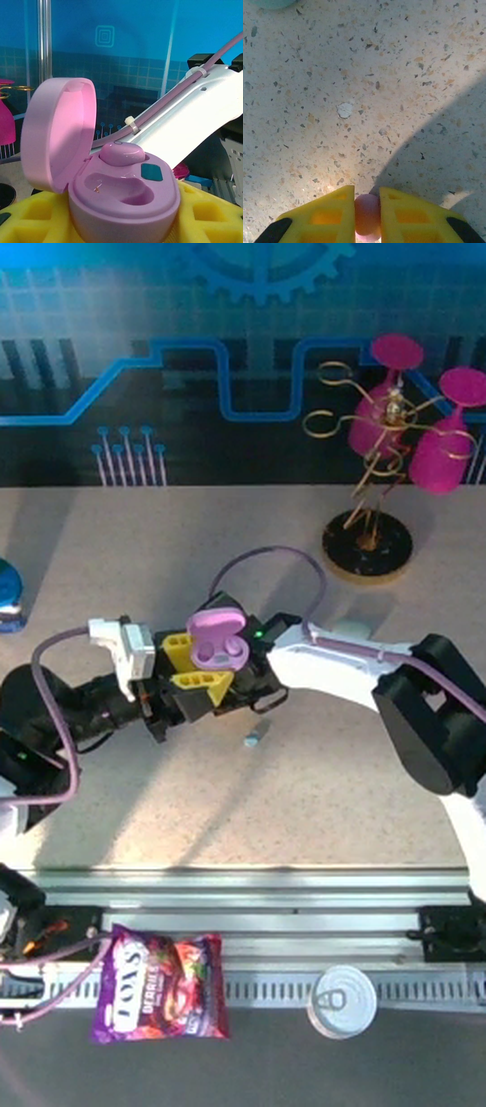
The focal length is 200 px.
* **pixel (414,134) camera depth:** 92 mm
* **the tiny pink earbud near (368,219) depth value:** 82 mm
* **depth of pixel (250,225):** 116 mm
* **farther one between pixel (406,188) and pixel (306,207):** Pixel (406,188)
* **viewer distance to pixel (415,105):** 91 mm
* **real distance pixel (250,225) to the tiny pink earbud near (368,219):** 79 mm
